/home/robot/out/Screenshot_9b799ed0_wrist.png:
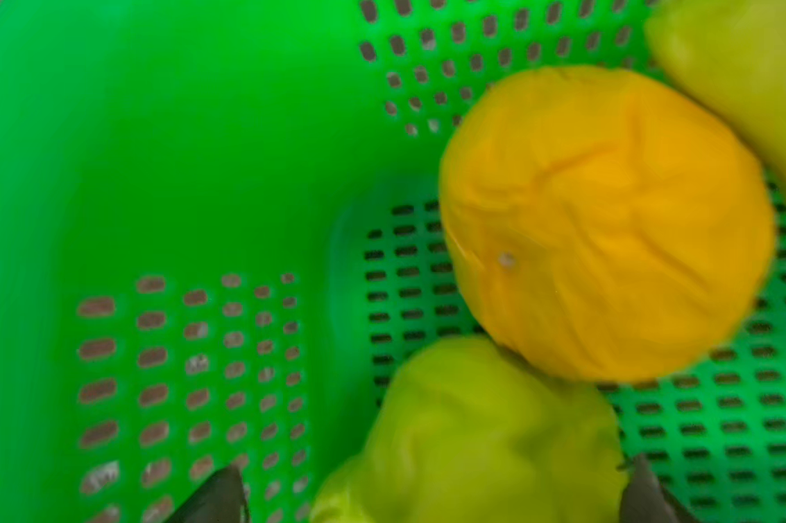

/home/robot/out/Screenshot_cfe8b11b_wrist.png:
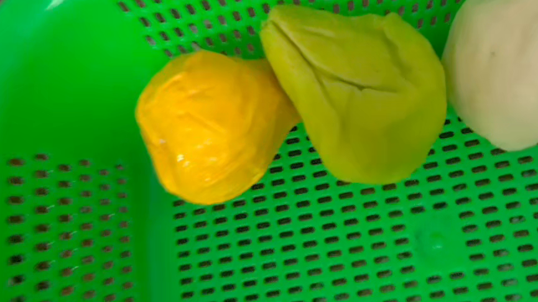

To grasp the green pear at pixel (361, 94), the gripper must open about 0.062 metres.
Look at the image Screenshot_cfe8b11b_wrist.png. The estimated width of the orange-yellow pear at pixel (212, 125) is 0.065 metres.
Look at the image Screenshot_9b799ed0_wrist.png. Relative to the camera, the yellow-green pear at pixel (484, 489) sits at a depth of 0.085 metres.
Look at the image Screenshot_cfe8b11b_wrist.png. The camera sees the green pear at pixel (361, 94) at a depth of 0.173 metres.
